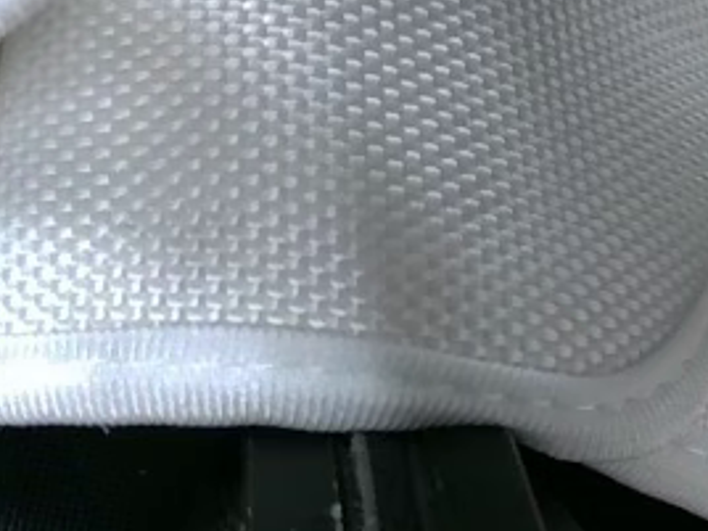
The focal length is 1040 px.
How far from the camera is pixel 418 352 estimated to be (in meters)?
0.073

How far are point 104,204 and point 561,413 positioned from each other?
1.47 inches

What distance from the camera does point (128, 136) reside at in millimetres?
77

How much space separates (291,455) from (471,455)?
12 millimetres

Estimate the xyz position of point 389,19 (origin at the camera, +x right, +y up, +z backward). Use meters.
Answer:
(0.003, 0.020, -0.083)

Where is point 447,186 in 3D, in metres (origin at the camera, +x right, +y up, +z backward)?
(0.007, 0.006, -0.081)

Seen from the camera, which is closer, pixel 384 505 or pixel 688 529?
pixel 384 505

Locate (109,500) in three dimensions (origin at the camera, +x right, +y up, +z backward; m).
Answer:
(-0.020, -0.019, -0.083)

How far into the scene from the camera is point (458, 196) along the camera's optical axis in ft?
0.267

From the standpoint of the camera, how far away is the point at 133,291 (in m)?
0.073

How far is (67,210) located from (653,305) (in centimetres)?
4.9

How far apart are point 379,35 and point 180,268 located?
2.5 centimetres

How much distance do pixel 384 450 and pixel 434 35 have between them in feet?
0.114

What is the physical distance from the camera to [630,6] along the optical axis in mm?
99

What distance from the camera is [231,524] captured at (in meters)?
0.067

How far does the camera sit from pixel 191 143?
0.077m

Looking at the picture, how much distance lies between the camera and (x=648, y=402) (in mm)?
85

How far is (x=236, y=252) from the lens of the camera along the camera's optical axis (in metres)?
0.074
